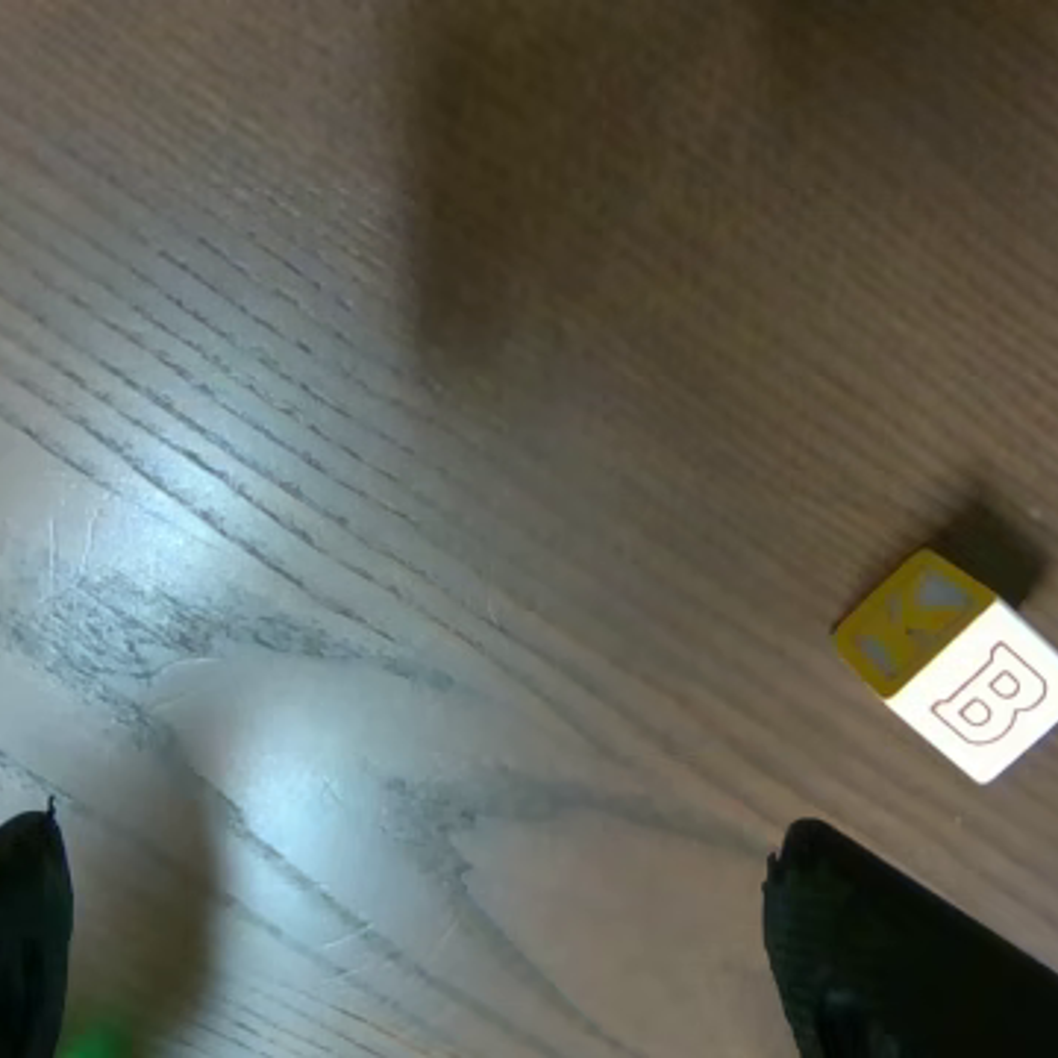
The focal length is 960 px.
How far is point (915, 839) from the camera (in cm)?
23.2
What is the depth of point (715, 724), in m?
0.222
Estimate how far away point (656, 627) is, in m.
0.214
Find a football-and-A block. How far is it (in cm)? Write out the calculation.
Location: (938, 648)
Opposite edges: (905, 718), (1013, 610)
Size in the image = √((1013 - 905)² + (718 - 610)²) = 153 px
Actual size ≈ 2.9 cm
Depth = focal length × actual size / size in the image = 960 × 2.9 / 153 = 18.2 cm
